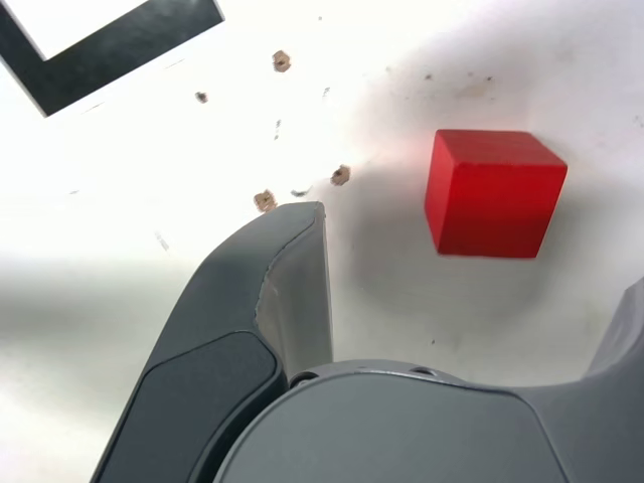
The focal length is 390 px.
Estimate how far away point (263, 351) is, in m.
0.071
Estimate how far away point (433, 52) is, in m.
0.154
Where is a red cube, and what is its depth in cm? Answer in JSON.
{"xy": [495, 183], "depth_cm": 13.8}
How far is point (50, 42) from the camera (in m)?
0.162
